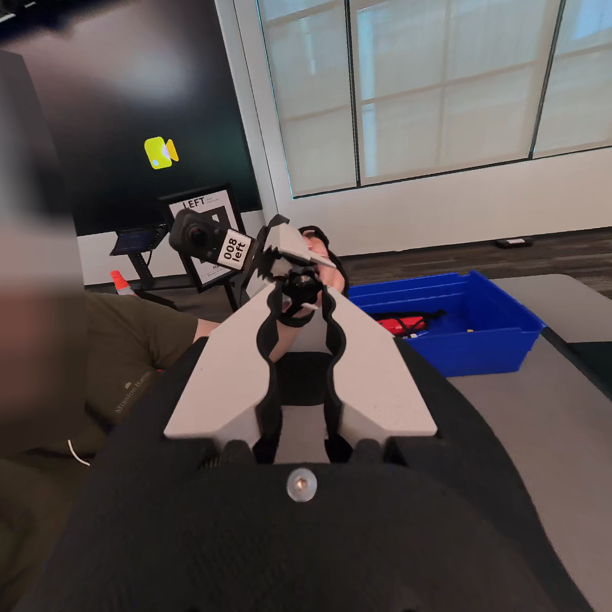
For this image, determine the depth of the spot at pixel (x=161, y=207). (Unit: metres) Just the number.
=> 0.73
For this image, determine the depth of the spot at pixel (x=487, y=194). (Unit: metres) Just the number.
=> 2.49
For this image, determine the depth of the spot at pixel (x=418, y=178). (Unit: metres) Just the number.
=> 2.55
